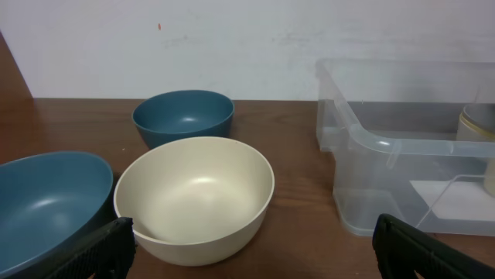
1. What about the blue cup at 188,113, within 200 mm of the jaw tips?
No
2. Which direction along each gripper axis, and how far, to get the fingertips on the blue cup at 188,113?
120 mm left, 98 mm down, 395 mm forward
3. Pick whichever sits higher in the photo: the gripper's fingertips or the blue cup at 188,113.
The blue cup at 188,113
